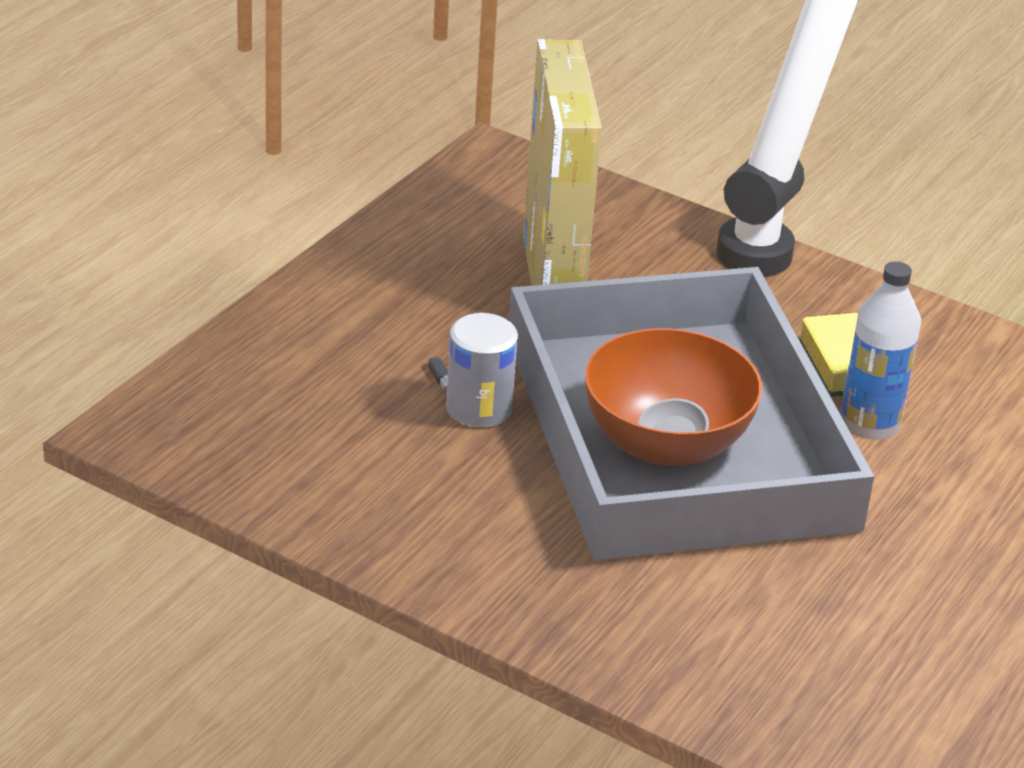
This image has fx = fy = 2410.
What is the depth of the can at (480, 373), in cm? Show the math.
True span ≈ 12.7 cm
Opposite edges: (478, 427), (484, 313)
Apparent span = √((484 - 478)² + (427 - 313)²) = 114 px
Distance = focal length × true span / apparent span = 2410 × 12.7 / 114 = 268.5 cm
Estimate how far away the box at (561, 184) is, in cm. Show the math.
True span ≈ 28.8 cm
Opposite edges: (555, 283), (572, 40)
Apparent span = √((572 - 555)² + (283 - 40)²) = 244 px
Distance = focal length × true span / apparent span = 2410 × 28.8 / 244 = 284.5 cm
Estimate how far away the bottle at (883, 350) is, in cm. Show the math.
True span ≈ 6.8 cm
Opposite edges: (852, 344), (913, 356)
Apparent span = √((913 - 852)² + (356 - 344)²) = 62 px
Distance = focal length × true span / apparent span = 2410 × 6.8 / 62 = 264.3 cm
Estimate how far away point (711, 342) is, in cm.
270.5
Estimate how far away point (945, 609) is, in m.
2.49
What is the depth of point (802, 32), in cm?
277.4
